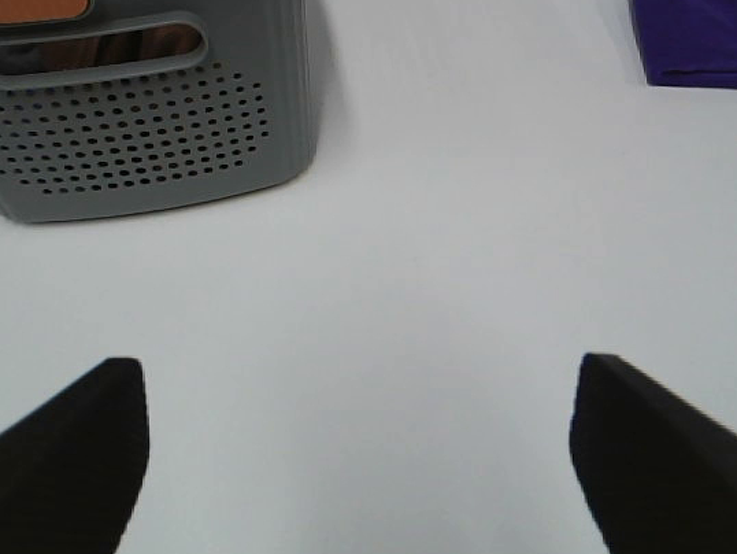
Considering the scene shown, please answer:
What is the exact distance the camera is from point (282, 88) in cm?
41.8

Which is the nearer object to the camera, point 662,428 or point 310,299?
point 662,428

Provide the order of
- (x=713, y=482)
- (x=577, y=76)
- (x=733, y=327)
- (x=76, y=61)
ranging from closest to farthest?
(x=713, y=482)
(x=76, y=61)
(x=733, y=327)
(x=577, y=76)

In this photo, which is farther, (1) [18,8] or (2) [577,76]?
(2) [577,76]

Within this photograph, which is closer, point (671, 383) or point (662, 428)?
point (662, 428)

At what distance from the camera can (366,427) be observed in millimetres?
385

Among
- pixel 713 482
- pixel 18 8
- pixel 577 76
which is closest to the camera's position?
pixel 713 482

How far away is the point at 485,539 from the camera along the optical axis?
35.1cm

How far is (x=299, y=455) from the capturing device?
1.234 ft

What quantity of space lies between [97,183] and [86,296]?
7.4 centimetres

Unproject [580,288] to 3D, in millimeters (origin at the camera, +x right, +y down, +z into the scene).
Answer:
(135, 7, 437)

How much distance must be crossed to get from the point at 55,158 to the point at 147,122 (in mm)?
63

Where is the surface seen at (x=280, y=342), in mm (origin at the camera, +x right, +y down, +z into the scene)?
(-54, 40, 417)

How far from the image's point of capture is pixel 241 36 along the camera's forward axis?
1.225 feet

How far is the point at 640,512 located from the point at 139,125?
373 millimetres

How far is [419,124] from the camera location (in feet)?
1.732

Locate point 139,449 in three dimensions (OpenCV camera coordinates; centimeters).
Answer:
(-3.9, 2.9, 11.8)

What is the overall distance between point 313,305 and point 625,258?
20.7cm

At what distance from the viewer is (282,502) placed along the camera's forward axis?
0.362 m

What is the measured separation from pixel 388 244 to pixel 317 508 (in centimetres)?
17.6

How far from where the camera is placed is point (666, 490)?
93 mm

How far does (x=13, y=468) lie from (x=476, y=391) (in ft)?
1.094

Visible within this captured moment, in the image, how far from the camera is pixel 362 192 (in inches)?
19.16
